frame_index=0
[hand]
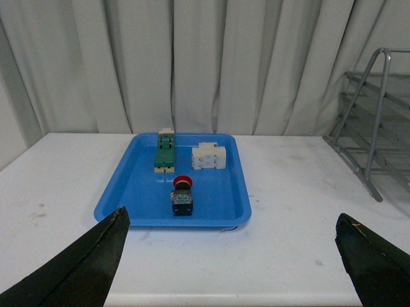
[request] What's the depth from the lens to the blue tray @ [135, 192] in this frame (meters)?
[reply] 0.519 m
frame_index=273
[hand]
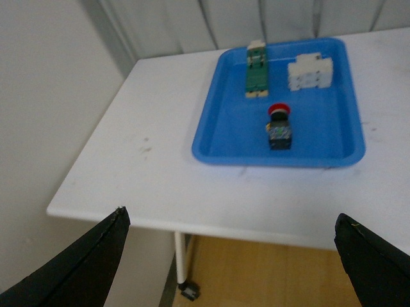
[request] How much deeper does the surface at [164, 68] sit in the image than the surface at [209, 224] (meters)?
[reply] 0.306 m
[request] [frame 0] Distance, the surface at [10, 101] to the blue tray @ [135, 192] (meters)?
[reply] 0.399 m
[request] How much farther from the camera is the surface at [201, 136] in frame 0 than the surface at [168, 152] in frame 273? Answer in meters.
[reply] 0.173 m
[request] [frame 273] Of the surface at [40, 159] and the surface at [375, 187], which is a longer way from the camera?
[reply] The surface at [40, 159]
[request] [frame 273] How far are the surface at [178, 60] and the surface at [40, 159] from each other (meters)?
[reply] 0.413 m
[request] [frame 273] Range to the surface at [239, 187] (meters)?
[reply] 0.407 m
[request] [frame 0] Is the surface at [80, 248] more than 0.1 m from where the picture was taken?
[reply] No
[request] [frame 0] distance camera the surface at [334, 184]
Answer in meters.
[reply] 0.551 m
